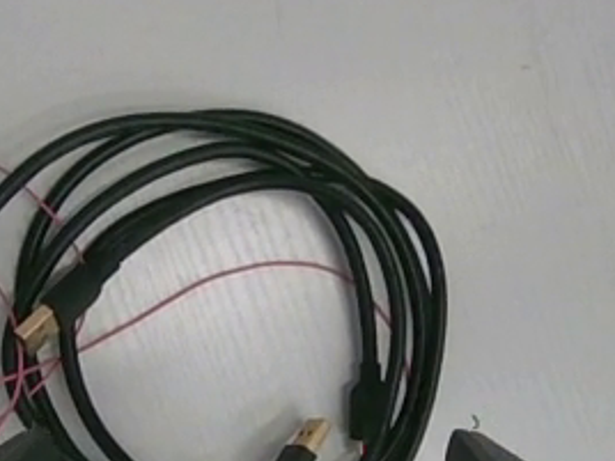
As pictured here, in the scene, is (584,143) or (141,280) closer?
(141,280)

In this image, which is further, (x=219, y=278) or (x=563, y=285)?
(x=563, y=285)

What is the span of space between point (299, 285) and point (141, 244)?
0.06 metres

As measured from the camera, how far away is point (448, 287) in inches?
13.27

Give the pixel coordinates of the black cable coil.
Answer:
(207,356)

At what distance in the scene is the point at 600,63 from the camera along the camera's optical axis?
14.38 inches

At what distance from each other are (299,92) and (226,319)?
0.08 m

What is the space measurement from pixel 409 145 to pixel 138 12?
10.5cm

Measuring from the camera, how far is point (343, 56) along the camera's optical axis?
32.8cm

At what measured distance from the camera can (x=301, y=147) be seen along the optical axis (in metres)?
0.31

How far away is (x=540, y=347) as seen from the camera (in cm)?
34.9

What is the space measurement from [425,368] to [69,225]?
0.434 feet

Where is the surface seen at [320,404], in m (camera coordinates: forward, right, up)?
(0.316, 0.004, -0.062)

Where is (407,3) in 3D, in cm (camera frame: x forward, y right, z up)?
(33.8, 3.5, 8.0)

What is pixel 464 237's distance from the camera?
340 mm

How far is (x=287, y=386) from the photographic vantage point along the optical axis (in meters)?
0.31

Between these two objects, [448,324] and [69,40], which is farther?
[448,324]

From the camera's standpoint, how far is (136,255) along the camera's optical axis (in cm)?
29.7
